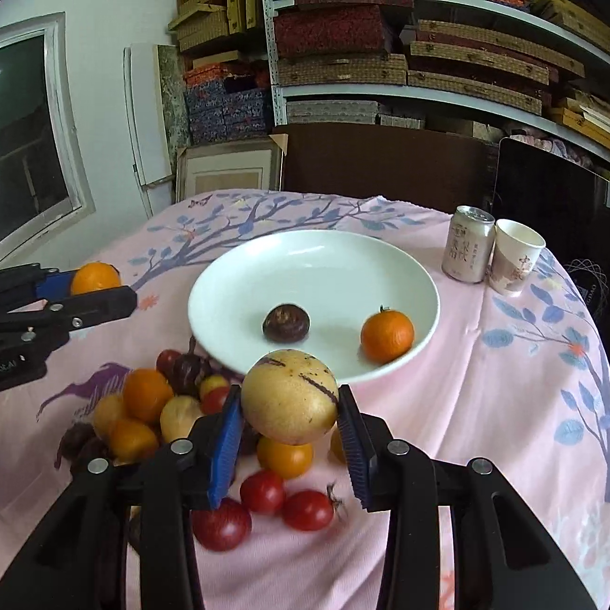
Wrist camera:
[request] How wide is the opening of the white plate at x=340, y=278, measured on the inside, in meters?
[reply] 0.248 m
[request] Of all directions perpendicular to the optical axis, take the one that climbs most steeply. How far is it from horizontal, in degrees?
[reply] 51°
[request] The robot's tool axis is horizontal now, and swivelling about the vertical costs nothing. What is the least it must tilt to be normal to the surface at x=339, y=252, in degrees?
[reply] 62°
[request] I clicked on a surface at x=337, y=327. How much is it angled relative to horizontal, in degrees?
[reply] 1°
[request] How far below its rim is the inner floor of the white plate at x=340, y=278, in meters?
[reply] 0.032 m
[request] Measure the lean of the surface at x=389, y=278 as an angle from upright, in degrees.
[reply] 62°
